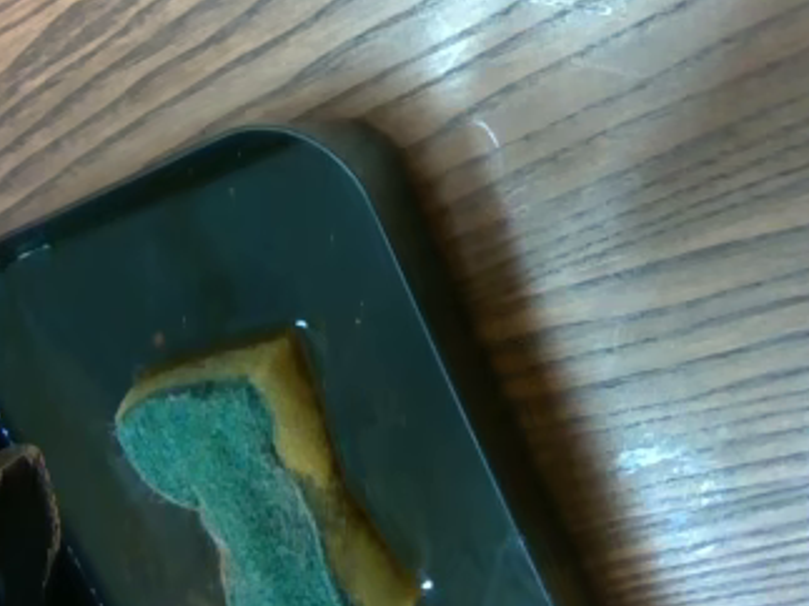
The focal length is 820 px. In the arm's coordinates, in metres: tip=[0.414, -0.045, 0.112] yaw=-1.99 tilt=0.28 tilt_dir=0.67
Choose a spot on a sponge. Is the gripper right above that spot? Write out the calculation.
Sponge: pixel (221, 414)
Going straight down, the gripper lands at: (559, 197)
Offset right in the picture ≈ -0.082 m
Offset up in the picture ≈ -0.057 m
Picture right, in the arm's axes = (cos(yaw), sin(yaw)) = (cos(-1.99), sin(-1.99)) = (-0.407, -0.913)
Picture up, in the arm's axes = (-sin(yaw), cos(yaw)) = (0.913, -0.407)
Move = offset right * picture right + offset up * picture up = -0.082 * (-0.407, -0.913) + (-0.057) * (0.913, -0.407) = (-0.019, 0.098) m
Goal = tip + move = (0.414, -0.045) + (-0.019, 0.098) = (0.395, 0.053) m
Length of the move = sqrt((-0.019)^2 + 0.098^2) = 0.100 m
Lined up (within 0.02 m)? 0.100 >= 0.02, so no
